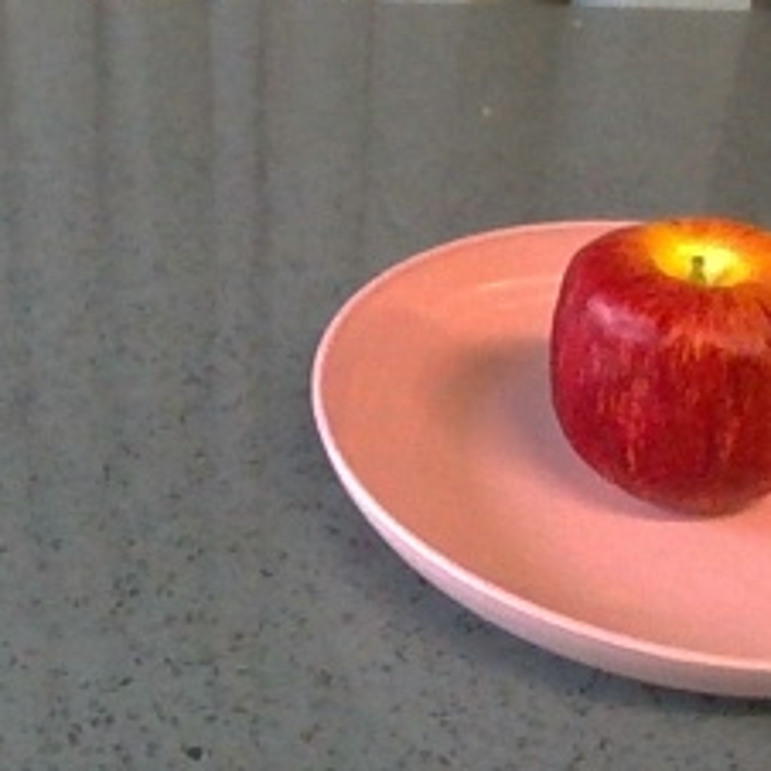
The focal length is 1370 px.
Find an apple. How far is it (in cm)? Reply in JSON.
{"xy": [690, 363], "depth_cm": 31.0}
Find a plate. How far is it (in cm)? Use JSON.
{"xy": [486, 452], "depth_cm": 36.8}
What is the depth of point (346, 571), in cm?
33.3
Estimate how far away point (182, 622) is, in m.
0.317
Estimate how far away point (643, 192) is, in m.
0.536
